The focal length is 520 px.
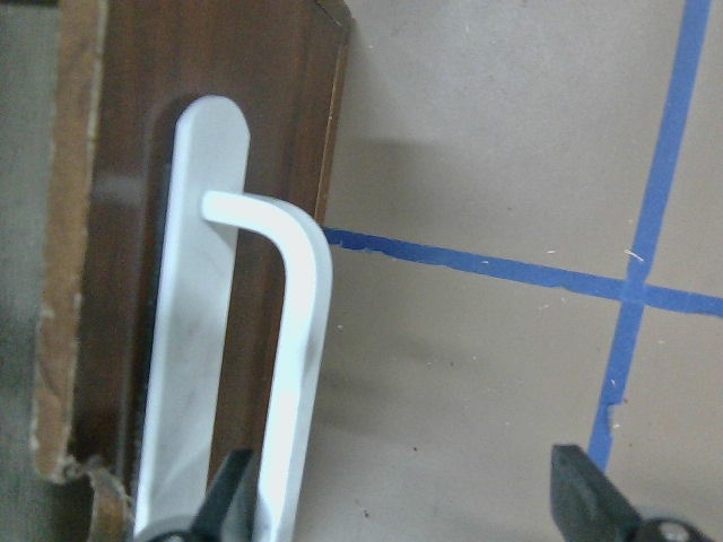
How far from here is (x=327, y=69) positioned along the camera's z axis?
0.25 metres

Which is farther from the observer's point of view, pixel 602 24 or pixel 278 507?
pixel 602 24

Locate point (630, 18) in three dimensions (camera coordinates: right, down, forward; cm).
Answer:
(11.8, -11.3, 23.1)

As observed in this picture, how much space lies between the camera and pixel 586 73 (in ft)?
0.78

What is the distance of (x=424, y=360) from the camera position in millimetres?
274

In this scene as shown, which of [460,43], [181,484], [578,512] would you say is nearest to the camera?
[578,512]

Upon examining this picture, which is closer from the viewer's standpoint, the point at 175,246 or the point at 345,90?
the point at 175,246

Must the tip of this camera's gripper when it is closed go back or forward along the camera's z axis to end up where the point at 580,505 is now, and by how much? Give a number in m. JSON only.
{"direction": "back", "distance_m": 0.033}

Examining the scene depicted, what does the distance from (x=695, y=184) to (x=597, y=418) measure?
115mm

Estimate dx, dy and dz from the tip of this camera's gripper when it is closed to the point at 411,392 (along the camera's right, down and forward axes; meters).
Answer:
(0.014, 0.005, 0.117)

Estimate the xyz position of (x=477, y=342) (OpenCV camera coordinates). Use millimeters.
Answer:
(58, 35, 265)

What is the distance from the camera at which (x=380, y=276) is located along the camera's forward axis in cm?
27.8

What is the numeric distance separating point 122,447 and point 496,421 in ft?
0.60

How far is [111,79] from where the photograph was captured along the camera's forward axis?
0.12m

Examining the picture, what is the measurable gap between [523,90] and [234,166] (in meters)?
0.15

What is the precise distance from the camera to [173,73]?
0.14 metres

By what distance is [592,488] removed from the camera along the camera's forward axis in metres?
0.12

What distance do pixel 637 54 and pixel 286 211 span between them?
0.19 m

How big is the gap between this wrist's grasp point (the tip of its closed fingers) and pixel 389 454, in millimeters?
131

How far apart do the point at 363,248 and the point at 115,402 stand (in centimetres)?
16.5

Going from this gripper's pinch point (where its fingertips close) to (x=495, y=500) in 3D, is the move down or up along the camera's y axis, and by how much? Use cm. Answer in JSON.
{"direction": "down", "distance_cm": 5.9}

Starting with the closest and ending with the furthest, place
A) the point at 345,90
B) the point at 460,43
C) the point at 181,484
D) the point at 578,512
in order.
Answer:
the point at 578,512 → the point at 181,484 → the point at 460,43 → the point at 345,90

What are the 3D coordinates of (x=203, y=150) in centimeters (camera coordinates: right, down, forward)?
(-4.4, -3.4, 14.5)

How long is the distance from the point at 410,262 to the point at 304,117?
90mm

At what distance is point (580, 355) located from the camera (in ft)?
0.82

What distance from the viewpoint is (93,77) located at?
113 mm

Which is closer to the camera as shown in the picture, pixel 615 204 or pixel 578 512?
pixel 578 512
